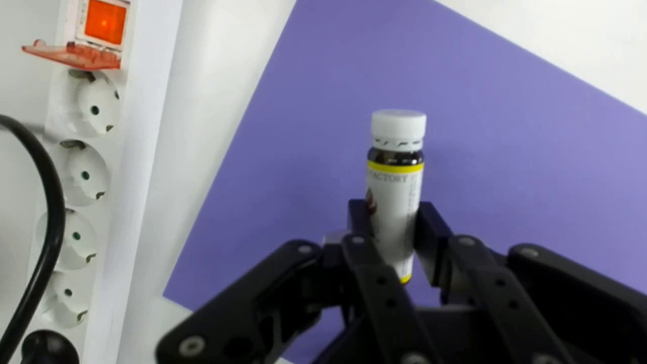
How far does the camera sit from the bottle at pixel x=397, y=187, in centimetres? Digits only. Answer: 15.1
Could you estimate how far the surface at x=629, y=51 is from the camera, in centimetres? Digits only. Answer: 21.5
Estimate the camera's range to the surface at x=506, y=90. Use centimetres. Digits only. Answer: 22.4
